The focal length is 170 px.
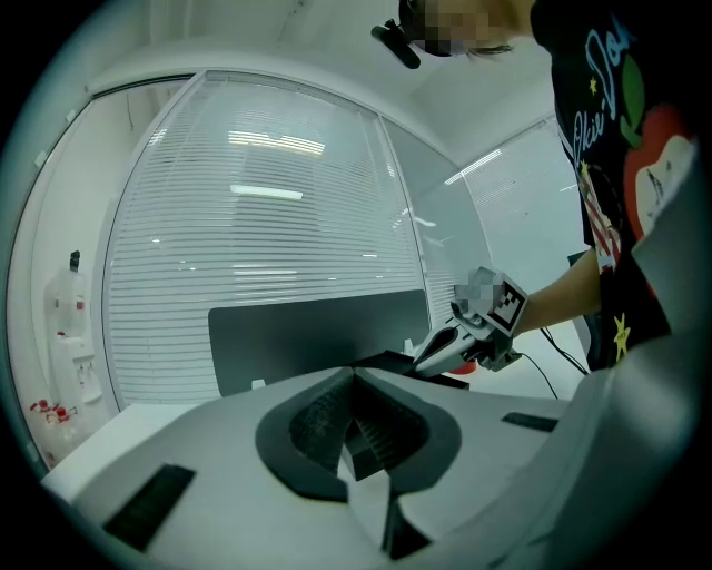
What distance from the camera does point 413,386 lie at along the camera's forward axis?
70 mm

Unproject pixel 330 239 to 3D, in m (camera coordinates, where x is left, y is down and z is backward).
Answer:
(0.081, -0.149, -0.594)

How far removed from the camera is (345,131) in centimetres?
76.9

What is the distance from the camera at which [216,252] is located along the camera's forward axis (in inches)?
15.62

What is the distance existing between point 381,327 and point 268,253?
0.446 m

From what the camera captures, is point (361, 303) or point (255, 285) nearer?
point (255, 285)

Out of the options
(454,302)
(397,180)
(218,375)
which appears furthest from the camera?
(397,180)

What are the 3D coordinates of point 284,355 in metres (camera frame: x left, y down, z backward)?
(0.182, 0.197, -0.404)

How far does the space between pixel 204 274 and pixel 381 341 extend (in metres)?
0.590

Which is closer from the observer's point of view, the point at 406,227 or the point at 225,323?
the point at 225,323

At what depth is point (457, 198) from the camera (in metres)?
1.310

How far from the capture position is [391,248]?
0.739m

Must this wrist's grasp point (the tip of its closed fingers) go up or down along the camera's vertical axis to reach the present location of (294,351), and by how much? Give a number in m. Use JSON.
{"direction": "down", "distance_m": 0.136}

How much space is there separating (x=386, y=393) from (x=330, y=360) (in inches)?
17.53

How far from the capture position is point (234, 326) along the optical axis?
35.5 cm

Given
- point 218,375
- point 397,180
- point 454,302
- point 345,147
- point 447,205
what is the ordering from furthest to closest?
point 447,205 > point 397,180 > point 345,147 > point 218,375 > point 454,302

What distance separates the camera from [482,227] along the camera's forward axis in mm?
1500

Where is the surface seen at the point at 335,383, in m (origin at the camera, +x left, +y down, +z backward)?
(0.010, 0.056, -0.083)

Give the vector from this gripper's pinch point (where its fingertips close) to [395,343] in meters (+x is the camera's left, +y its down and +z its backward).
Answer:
(-0.150, 0.181, -0.490)

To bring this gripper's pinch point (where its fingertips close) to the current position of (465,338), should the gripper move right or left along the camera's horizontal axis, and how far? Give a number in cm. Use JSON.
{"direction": "right", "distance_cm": 15.1}

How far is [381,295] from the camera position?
0.601 m

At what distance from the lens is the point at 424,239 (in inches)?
34.34

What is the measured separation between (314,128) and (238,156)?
43.3 cm

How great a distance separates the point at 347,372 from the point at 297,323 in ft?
1.229

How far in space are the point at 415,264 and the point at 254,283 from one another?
699mm

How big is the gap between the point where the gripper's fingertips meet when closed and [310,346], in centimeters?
38.1

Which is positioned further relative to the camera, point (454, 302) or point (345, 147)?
point (345, 147)
